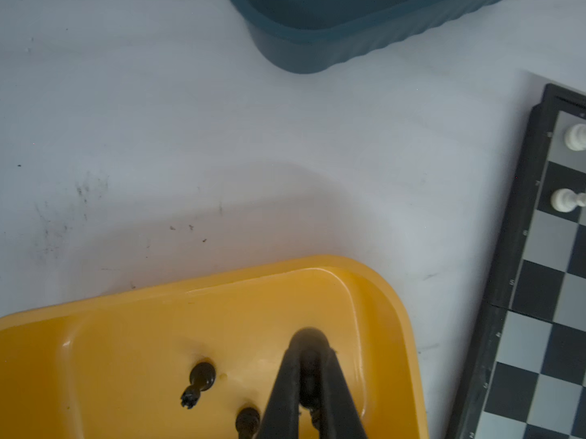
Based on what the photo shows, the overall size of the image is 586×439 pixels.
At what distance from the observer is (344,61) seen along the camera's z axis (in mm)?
201

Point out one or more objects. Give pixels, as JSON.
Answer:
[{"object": "teal tray", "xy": [345, 51]}]

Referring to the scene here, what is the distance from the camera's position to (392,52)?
20.4 cm

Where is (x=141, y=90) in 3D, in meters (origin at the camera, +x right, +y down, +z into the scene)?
(-0.110, -0.089, 0.205)

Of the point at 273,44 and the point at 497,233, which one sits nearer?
the point at 273,44

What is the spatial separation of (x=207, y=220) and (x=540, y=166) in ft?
0.812

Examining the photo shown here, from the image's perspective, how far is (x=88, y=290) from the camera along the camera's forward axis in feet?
0.688

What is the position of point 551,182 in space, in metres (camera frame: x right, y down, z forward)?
(0.190, -0.026, 0.186)

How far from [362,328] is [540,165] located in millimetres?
172

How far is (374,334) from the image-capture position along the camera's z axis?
0.196 metres

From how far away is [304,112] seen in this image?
0.206 m

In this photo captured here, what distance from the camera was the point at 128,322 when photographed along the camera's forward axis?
207 millimetres

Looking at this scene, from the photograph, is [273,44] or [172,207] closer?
[273,44]

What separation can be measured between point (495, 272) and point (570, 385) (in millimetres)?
97

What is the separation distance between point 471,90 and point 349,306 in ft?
0.609

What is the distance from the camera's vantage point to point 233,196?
0.682 feet

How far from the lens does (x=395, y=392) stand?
169 mm

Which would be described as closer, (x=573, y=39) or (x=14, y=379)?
(x=14, y=379)
